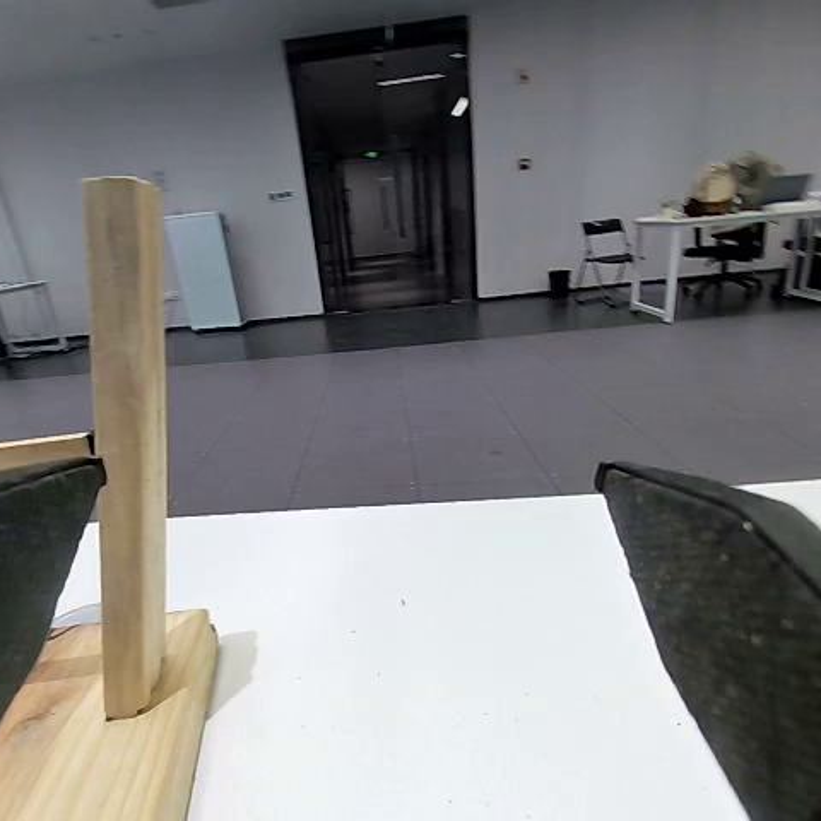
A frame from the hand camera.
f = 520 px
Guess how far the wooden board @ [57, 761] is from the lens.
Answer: 8.3 in
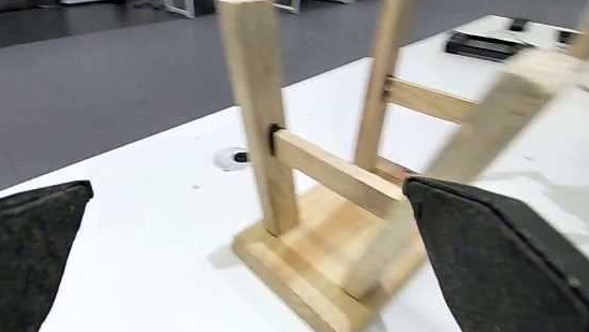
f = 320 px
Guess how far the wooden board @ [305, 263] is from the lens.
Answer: 12.1 in
